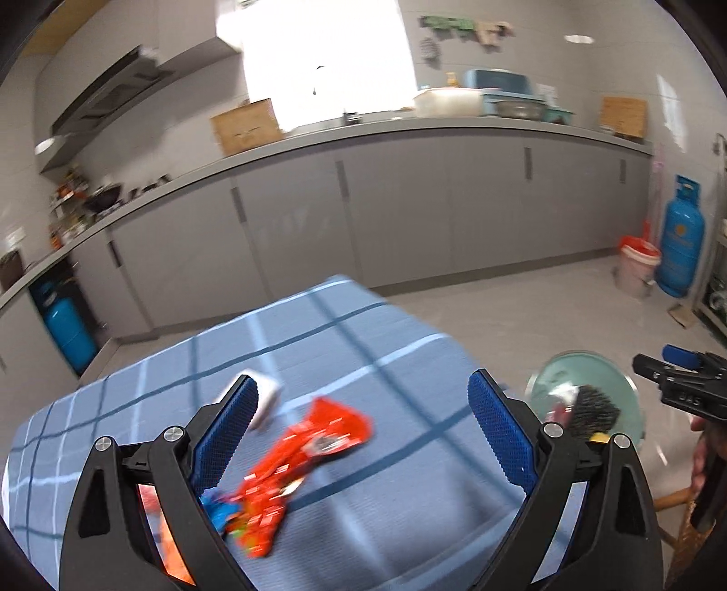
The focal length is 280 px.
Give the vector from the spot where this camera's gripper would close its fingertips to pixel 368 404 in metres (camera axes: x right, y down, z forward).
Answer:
(0.008, 0.067, 0.127)

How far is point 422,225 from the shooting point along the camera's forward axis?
1.123m

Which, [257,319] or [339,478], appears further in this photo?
[257,319]

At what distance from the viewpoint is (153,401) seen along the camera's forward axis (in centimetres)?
28.1

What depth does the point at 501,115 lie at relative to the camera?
0.958 metres

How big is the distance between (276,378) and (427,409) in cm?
17.1

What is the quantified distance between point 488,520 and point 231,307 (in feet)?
4.402

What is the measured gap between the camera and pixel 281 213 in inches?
41.57

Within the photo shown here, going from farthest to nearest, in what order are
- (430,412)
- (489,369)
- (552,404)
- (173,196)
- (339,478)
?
(173,196)
(489,369)
(552,404)
(430,412)
(339,478)

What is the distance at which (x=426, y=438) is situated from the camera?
0.703 ft

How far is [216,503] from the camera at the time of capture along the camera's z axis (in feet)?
0.534

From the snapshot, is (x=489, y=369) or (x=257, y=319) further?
(x=489, y=369)

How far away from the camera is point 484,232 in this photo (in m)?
1.154

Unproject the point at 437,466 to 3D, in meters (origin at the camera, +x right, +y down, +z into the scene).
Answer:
(0.061, 0.135, 0.190)

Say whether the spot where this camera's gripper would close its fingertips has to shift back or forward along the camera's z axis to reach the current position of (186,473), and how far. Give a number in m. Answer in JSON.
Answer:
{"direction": "back", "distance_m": 0.079}

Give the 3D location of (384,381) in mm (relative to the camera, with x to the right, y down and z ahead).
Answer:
(24, 85, 279)

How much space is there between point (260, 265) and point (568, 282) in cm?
149.9

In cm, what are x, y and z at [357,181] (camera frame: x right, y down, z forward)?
(-1.2, -44.9, 101.2)

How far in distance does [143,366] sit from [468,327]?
104.9 cm

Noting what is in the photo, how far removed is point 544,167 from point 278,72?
1489 millimetres

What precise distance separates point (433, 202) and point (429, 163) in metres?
0.164

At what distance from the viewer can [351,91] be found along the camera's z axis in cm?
126.8

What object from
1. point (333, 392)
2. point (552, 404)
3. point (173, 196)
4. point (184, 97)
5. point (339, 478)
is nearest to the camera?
point (339, 478)

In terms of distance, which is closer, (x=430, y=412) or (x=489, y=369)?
(x=430, y=412)

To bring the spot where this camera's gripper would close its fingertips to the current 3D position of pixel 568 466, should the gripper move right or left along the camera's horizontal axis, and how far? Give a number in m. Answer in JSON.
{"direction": "right", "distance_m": 0.052}

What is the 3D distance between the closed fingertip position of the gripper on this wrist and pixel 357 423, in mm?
116

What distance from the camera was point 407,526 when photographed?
0.495 feet
